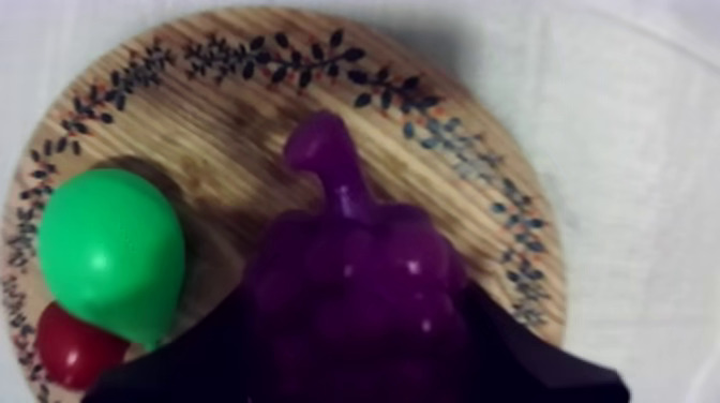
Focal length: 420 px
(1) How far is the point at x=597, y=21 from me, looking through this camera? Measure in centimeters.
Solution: Close to 17.8 cm.
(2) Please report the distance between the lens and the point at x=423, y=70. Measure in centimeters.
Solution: Approximately 16.3 cm.
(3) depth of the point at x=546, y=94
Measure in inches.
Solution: Approximately 7.1 in.
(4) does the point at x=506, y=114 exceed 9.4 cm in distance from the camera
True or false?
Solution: True.
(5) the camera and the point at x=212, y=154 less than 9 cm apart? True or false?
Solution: False.
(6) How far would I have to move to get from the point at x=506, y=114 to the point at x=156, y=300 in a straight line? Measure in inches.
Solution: Somewhere around 6.6 in.
